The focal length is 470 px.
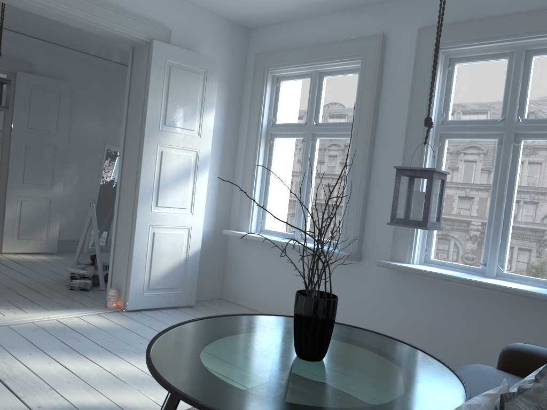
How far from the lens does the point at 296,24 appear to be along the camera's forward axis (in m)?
4.46

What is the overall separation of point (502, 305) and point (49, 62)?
6.13 m

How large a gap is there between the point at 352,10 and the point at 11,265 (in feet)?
15.2

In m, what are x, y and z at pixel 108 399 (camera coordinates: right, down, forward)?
(-0.87, 0.98, 2.50)

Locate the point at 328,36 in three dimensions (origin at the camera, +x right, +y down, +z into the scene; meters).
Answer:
(0.49, -1.58, 4.21)

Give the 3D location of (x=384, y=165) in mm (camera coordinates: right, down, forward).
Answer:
(888, -389, 3796)

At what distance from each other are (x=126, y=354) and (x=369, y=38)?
303cm

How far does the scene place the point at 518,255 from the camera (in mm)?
3192

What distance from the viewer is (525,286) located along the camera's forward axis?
9.89 feet

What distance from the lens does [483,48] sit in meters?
3.32

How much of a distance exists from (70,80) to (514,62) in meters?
5.64

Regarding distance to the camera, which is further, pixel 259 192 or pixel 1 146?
pixel 1 146

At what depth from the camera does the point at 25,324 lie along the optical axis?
3.51m

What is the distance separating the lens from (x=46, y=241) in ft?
21.1

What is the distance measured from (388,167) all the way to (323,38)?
138 centimetres

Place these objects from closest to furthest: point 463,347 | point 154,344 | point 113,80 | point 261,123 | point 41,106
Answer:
point 154,344 → point 463,347 → point 261,123 → point 41,106 → point 113,80

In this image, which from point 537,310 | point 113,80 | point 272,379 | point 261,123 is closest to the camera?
point 272,379

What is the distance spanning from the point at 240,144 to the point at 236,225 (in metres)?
0.84

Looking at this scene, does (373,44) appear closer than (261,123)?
Yes

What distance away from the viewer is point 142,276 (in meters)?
4.16

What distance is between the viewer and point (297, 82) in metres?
4.53

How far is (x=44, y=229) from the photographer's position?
252 inches

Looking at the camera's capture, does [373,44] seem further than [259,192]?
No
